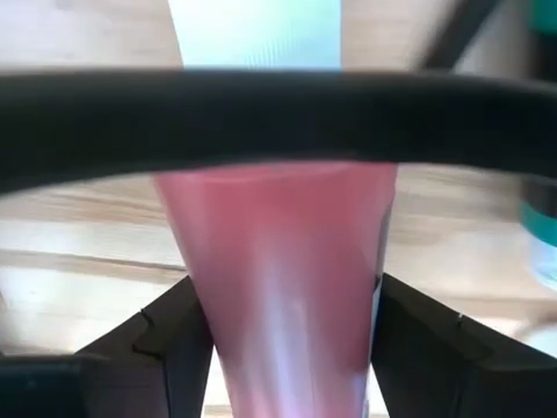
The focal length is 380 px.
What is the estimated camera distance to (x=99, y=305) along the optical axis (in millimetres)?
163

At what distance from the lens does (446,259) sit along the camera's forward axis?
0.15m

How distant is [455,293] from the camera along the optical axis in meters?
0.16

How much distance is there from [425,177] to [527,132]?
35 millimetres

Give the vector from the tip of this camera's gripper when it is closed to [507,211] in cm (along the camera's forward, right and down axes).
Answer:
(2.6, 7.6, -1.9)

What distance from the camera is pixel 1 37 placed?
9.3 centimetres

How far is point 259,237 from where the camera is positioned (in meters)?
0.06

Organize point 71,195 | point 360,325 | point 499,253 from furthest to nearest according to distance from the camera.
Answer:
point 499,253 > point 71,195 > point 360,325

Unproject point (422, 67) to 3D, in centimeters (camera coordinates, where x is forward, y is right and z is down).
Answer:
(10.2, 3.9, -3.8)

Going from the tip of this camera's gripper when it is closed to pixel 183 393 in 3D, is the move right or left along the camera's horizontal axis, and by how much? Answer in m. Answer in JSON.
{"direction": "left", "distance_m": 0.022}

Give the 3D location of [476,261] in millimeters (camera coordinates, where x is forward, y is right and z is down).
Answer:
(151, 78, 21)

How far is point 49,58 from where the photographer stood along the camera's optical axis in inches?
3.81

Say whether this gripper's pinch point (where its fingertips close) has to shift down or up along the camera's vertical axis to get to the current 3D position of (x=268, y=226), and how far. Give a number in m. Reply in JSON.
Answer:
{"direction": "up", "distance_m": 0.017}

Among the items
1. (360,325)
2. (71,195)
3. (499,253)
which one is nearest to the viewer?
(360,325)

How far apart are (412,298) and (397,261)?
0.07m

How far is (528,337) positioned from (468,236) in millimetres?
85

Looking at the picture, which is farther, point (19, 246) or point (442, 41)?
point (19, 246)

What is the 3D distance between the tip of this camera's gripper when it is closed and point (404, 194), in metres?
0.05

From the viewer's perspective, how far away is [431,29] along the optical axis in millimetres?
96

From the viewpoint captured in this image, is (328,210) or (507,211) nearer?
(328,210)

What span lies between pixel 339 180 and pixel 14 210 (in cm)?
12.4

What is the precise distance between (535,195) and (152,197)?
0.12 metres

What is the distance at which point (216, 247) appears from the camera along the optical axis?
65mm

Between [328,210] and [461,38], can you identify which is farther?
[461,38]

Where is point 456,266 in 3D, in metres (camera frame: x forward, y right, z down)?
(0.153, 0.071, 0.023)

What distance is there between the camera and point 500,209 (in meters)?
0.14
